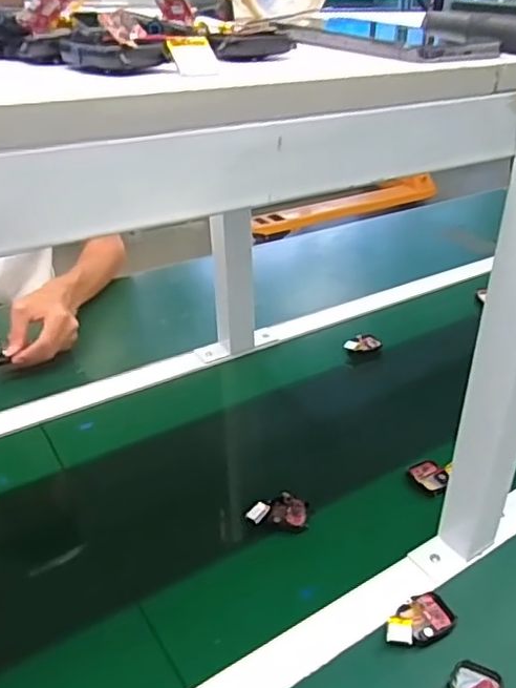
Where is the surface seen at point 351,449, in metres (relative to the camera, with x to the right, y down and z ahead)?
(0.126, 0.140, 0.797)

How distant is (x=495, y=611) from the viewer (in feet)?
1.58

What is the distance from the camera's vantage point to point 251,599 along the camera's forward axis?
1.716 feet

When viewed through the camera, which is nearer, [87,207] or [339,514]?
[87,207]

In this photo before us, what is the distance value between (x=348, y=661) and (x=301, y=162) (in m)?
0.37

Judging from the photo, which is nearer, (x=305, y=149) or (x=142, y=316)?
(x=305, y=149)

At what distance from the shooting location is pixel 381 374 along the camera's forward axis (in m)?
0.77

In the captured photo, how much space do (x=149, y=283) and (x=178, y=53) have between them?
2.479 ft

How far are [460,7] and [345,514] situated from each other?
0.44 metres

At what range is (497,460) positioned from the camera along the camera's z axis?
47.5 centimetres

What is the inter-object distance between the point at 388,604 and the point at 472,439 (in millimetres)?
157

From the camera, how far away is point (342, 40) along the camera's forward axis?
38.1cm

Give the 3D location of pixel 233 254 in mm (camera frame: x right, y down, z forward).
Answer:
(-28, -111, 779)

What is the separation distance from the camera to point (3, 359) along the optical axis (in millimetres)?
793

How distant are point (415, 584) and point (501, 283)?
27.3 cm

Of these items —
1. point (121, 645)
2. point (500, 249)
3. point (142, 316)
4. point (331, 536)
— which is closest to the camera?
point (500, 249)

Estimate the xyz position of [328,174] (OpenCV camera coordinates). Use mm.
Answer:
(38, -88, 321)

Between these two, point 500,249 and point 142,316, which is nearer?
point 500,249

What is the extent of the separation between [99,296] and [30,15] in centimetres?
73.0

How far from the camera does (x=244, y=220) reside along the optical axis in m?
0.76

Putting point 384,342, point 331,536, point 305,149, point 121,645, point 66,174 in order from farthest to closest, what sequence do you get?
1. point 384,342
2. point 331,536
3. point 121,645
4. point 305,149
5. point 66,174

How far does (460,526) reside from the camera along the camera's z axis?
522mm

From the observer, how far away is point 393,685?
0.44m
